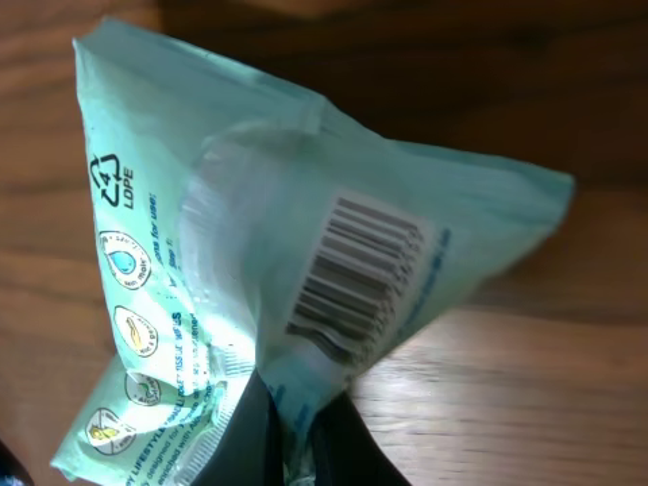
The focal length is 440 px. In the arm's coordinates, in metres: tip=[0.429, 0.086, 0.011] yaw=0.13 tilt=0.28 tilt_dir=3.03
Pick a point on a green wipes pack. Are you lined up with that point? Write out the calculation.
Green wipes pack: at (297, 234)
Going straight down, the gripper lands at: (304, 348)
Error right in the image ≈ 0.003 m
Error up in the image ≈ 0.040 m
Image right, in the arm's axes = (cos(yaw), sin(yaw)) = (cos(0.13), sin(0.13)) = (0.992, 0.130)
Image up, in the arm's axes = (-sin(yaw), cos(yaw)) = (-0.130, 0.992)
Move = error right * image right + error up * image up = 0.003 * (0.992, 0.130) + 0.040 * (-0.130, 0.992) = (-0.002, 0.040) m
Goal = tip + move = (0.429, 0.086) + (-0.002, 0.040) = (0.427, 0.126) m
Length of the move = sqrt((-0.002)^2 + 0.040^2) = 0.040 m
Lined up (within 0.02 m)? 0.040 >= 0.02, so no
